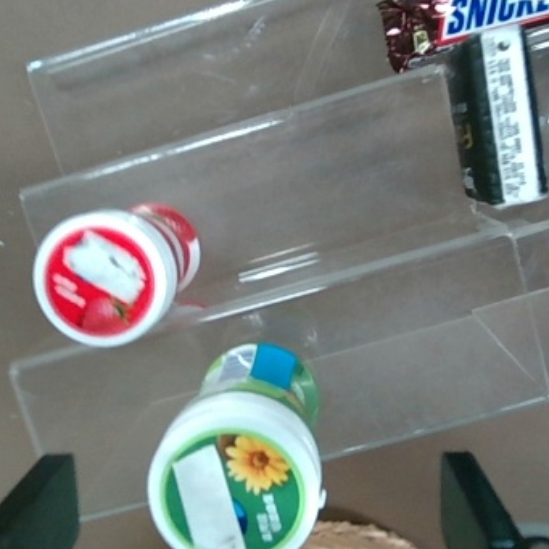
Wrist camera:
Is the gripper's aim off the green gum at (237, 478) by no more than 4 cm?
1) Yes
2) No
1
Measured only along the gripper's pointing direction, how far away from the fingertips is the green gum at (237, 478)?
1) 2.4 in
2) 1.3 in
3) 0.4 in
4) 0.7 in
2
